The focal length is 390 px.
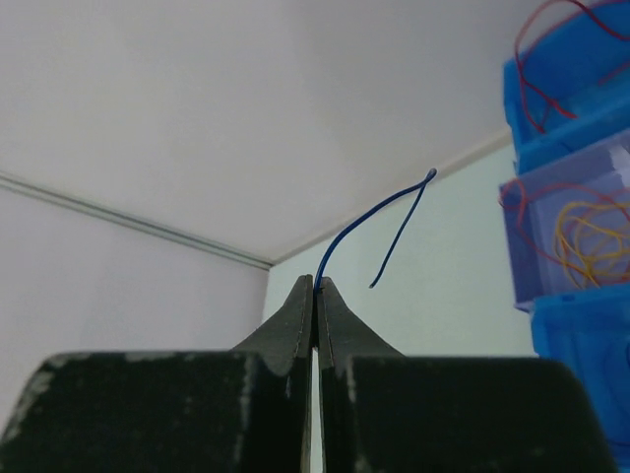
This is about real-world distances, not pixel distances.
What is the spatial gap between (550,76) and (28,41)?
28.27 inches

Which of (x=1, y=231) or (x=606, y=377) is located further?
(x=1, y=231)

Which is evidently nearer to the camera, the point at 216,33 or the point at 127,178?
the point at 216,33

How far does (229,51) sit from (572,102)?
47.3 cm

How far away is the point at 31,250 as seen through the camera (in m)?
0.871

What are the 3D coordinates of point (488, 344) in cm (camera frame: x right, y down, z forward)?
(23.2, 14.4, 52.4)

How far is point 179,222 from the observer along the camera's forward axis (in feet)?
3.350

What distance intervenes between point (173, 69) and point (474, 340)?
586 millimetres

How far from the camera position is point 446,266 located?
62.8 cm

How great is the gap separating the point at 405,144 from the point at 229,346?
0.743 m

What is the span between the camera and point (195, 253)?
1.108m

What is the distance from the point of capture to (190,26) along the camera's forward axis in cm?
49.6

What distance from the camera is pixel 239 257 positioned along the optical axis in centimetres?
116.6

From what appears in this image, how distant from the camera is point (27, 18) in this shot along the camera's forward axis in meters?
0.500

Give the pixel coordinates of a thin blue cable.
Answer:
(365,216)

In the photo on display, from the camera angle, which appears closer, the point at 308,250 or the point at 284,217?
the point at 284,217

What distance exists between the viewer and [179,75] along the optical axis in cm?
57.0

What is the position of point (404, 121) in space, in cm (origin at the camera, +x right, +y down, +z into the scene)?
(13.7, -18.9, 62.0)
